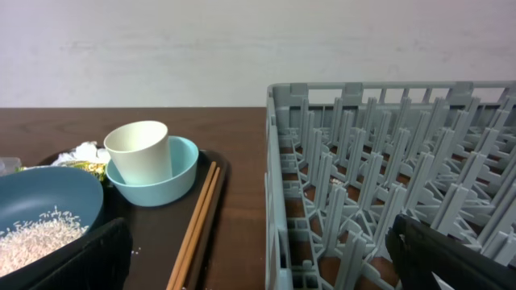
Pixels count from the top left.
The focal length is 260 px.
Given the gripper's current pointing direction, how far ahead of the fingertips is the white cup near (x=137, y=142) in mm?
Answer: 243
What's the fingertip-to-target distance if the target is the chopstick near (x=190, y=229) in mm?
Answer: 228
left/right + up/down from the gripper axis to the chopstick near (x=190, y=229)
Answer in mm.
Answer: left: 76 and down: 144
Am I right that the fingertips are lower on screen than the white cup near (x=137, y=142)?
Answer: yes
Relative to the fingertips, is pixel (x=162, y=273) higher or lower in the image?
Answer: lower
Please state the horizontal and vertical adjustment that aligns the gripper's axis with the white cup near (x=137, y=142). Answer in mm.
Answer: left: 159 and down: 71
